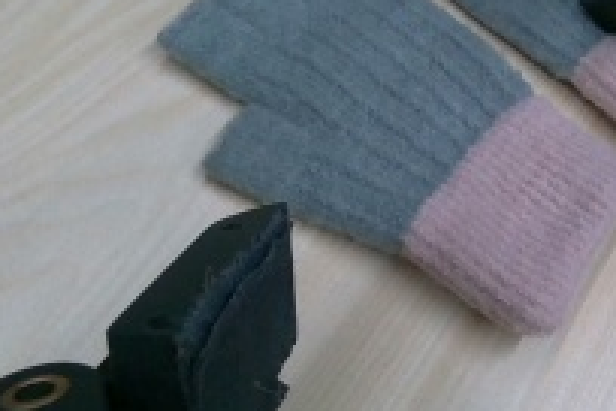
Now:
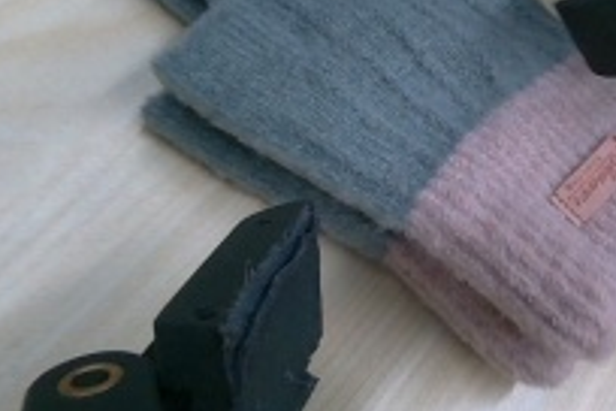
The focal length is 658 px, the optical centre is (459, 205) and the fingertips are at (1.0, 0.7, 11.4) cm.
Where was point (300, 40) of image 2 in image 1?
[298, 117]
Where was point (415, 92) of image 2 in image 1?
[394, 150]
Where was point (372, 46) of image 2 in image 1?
[356, 116]
